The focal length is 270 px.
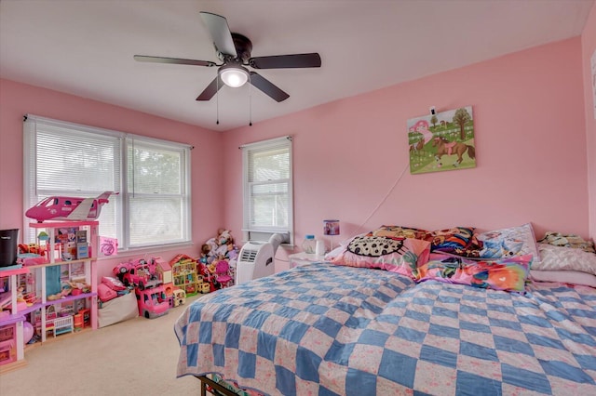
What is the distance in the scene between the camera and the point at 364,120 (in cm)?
322

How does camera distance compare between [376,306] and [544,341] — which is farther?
[376,306]

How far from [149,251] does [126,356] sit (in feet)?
5.17

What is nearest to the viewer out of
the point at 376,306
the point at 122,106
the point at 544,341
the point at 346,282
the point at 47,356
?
the point at 544,341

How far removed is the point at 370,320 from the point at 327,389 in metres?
0.38

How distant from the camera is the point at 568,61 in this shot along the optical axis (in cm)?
221

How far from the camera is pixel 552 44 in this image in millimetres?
2262

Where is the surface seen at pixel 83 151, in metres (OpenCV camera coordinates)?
(-2.50, -0.55, 3.19)

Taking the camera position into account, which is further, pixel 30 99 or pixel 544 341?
pixel 30 99

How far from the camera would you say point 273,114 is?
12.9 ft

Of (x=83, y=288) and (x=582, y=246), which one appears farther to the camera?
(x=83, y=288)

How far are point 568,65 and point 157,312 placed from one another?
460 centimetres

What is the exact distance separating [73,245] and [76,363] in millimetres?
1188

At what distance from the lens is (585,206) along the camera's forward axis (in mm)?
2156

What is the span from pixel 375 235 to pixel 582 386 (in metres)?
1.92

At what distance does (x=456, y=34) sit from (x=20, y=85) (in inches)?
162

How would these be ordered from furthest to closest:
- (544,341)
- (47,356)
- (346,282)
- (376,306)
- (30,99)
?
(30,99) > (47,356) > (346,282) > (376,306) > (544,341)

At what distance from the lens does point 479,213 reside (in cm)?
254

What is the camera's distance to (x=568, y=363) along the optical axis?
2.94ft

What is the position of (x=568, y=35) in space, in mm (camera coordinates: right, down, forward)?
(2152, -1293, 2182)

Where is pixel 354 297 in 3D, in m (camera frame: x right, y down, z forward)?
(0.31, 0.56, 1.53)

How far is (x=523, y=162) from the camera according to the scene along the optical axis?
236 cm

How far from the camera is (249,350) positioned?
1.27 m
